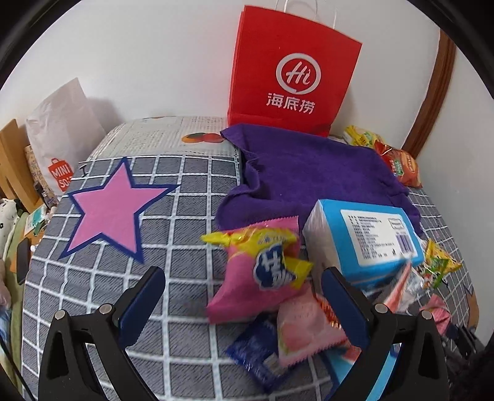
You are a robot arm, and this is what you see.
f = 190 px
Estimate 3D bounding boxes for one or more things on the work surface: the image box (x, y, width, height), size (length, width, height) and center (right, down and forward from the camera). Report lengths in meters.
- pink snack bag: [201, 216, 111, 108], [0.097, 0.083, 0.063], [0.011, 0.054, 0.152] m

